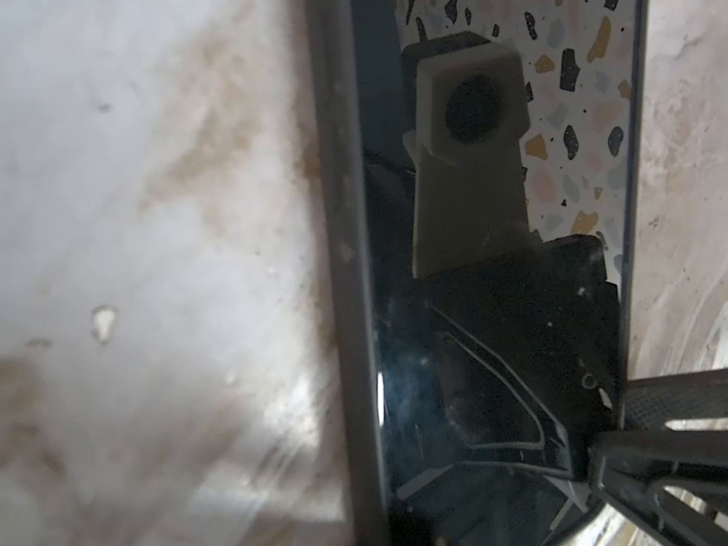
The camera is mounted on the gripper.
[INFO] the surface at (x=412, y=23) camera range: 8.2 centimetres.
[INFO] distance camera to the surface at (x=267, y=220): 7.9 centimetres.
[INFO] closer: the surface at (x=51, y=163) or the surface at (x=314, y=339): The surface at (x=51, y=163).
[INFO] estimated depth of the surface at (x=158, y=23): 6.9 centimetres.
